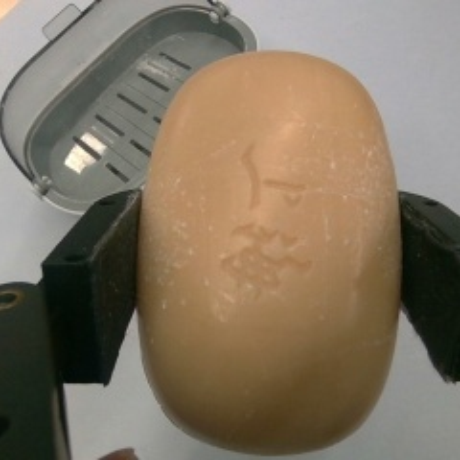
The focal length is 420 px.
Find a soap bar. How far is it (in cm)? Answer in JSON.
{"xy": [269, 273], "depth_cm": 8.1}
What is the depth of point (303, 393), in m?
0.081
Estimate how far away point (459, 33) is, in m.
0.247
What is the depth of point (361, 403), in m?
0.086
